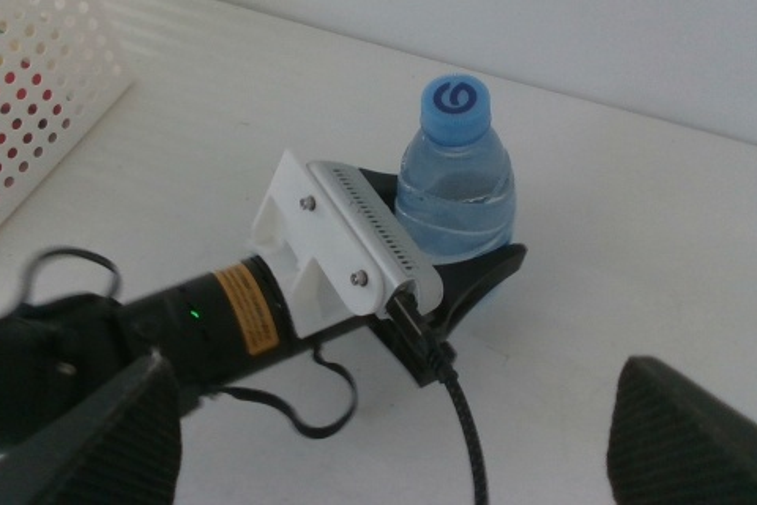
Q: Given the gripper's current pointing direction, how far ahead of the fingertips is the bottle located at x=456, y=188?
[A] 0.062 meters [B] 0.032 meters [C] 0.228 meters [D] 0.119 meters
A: C
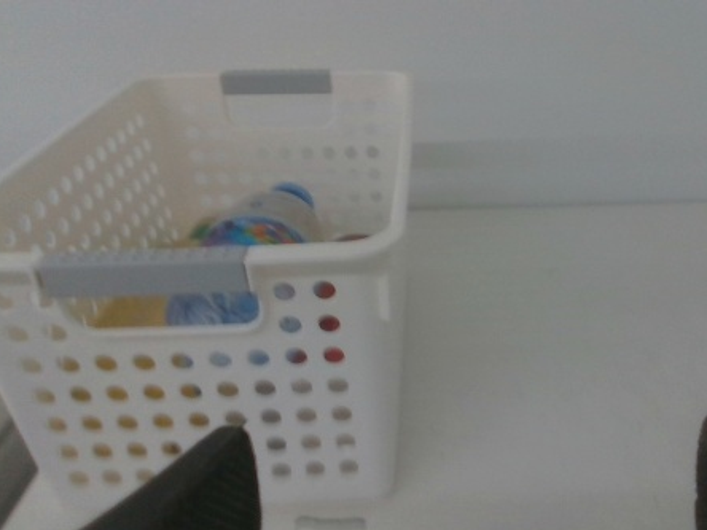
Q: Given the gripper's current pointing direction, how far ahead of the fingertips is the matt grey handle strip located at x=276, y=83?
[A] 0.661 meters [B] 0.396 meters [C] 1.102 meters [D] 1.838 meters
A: B
